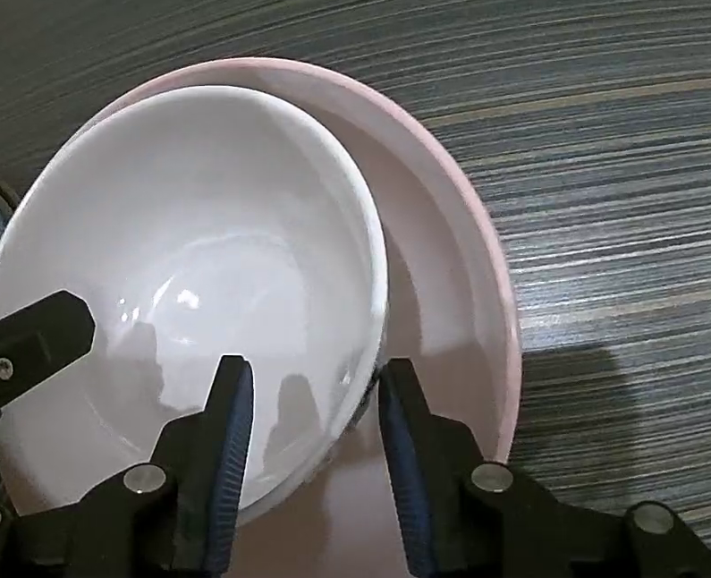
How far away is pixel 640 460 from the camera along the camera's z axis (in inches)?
5.63

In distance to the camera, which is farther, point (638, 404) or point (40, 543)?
point (638, 404)

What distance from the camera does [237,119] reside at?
0.122 metres

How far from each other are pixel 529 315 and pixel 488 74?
0.274 feet

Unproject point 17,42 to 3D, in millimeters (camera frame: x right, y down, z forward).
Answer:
(-206, -148, 265)

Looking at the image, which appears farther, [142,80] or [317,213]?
[142,80]

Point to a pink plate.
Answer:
(456, 288)

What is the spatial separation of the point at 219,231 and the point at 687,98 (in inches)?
6.31

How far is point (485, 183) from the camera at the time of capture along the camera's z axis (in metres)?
0.171

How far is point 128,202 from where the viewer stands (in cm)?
14.5

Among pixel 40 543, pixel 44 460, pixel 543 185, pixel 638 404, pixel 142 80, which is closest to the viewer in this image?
pixel 40 543

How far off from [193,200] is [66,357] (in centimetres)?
5.6

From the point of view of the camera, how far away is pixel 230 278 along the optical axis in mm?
155

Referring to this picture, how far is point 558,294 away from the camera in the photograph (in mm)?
159

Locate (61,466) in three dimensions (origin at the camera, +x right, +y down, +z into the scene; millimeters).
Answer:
(-77, 49, 126)

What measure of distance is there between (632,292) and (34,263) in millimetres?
176

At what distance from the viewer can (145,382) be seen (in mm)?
155

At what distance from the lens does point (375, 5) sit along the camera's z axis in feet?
0.641

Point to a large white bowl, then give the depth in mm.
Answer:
(197, 270), 157 mm
